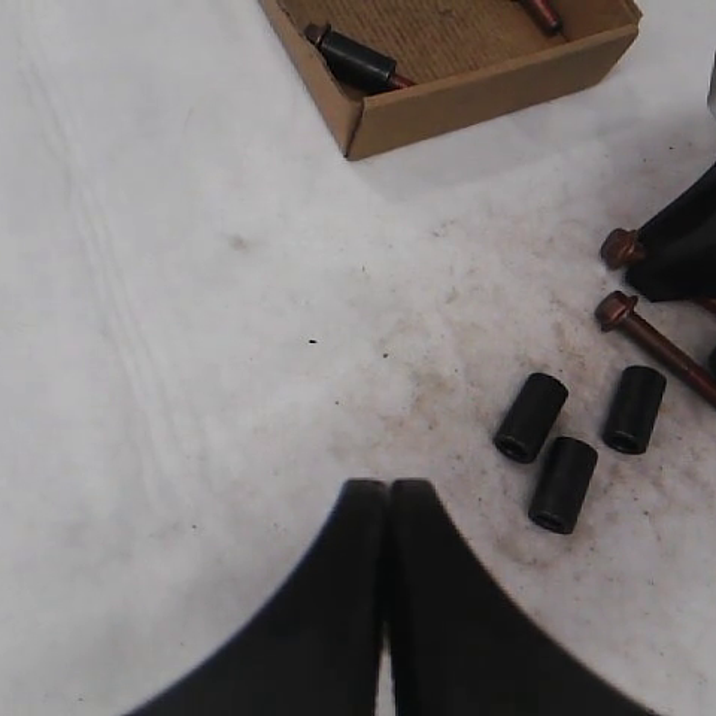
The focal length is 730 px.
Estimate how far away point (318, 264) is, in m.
0.32
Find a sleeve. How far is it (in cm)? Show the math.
Pixel: (636, 409)
Edges: (620, 451), (647, 367)
Size in pixels = sqrt((647 - 620)^2 + (451 - 367)^2) = 88 px
True size: about 3.7 cm
Distance = focal length * true size / size in pixels = 730 * 3.7 / 88 = 30.7 cm
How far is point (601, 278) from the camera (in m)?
0.34
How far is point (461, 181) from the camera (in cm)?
34.8
